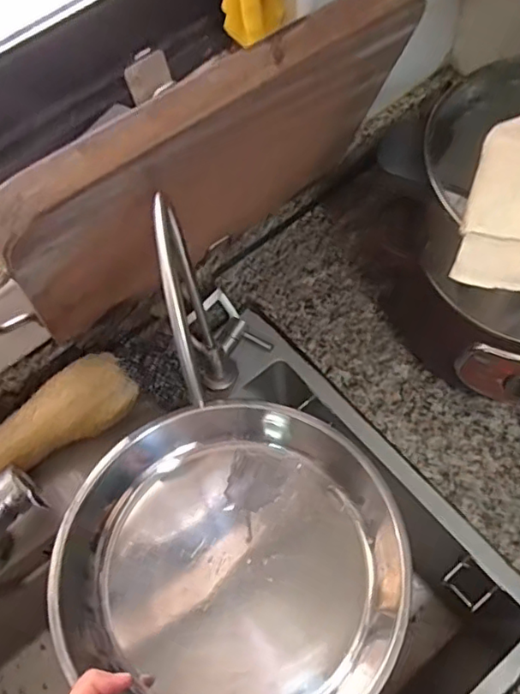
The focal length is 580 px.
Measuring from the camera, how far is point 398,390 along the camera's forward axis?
60.6 cm

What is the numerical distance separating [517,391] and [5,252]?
421mm

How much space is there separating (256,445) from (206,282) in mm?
193

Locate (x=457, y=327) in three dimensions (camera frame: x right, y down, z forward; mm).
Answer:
(178, -17, 519)

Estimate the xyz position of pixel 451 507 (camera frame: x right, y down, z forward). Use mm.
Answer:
(186, 155, 547)

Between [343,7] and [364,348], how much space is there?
1.067 ft

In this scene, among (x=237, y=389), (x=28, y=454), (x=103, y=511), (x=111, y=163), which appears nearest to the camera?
(x=111, y=163)

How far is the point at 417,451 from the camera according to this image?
573 mm

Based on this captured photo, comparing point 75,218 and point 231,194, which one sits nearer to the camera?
point 75,218

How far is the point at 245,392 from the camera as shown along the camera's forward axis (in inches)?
25.27

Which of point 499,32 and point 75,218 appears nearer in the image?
point 75,218

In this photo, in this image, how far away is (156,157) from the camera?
0.368 metres

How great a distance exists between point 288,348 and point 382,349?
0.336 ft

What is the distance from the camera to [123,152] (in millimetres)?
352

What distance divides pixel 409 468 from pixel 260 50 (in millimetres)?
389

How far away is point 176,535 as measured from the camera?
497 millimetres

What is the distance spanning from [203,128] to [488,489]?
1.360ft

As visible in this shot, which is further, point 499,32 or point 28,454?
point 499,32

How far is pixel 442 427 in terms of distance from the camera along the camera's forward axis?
58.3cm

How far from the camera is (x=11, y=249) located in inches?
13.77

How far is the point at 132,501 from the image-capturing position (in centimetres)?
49.7

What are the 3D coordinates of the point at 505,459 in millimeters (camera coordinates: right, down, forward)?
(244, 112, 563)

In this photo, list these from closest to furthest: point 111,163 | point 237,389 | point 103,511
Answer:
point 111,163
point 103,511
point 237,389
